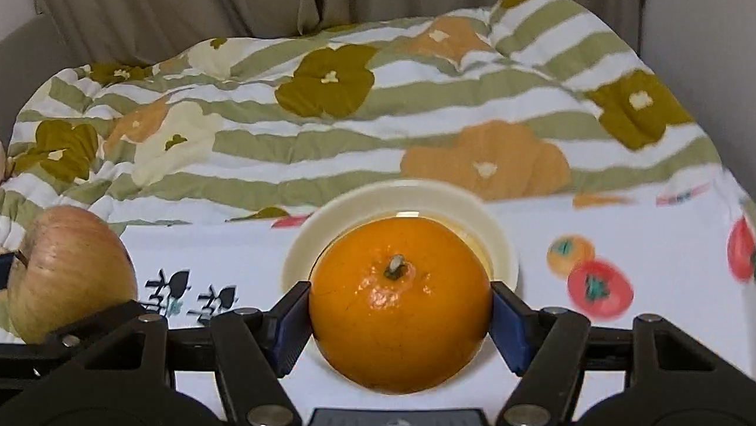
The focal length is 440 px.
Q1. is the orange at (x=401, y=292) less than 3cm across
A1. No.

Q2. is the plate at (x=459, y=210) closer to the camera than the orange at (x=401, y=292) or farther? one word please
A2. Farther.

